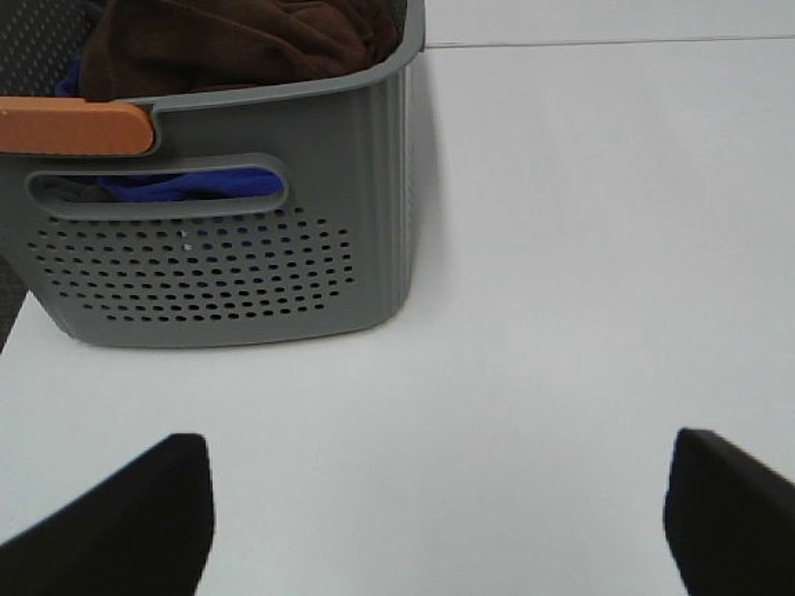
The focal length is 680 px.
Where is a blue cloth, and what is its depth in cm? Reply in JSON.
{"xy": [192, 184], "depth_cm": 35.0}
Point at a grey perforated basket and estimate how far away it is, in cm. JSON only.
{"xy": [221, 261], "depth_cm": 37.5}
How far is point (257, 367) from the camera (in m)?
0.435
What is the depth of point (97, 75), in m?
0.458
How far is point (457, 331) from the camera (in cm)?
45.2
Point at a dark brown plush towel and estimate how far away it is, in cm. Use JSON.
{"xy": [227, 44], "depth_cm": 43.7}
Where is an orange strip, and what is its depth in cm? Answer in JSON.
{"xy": [71, 128], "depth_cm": 29.5}
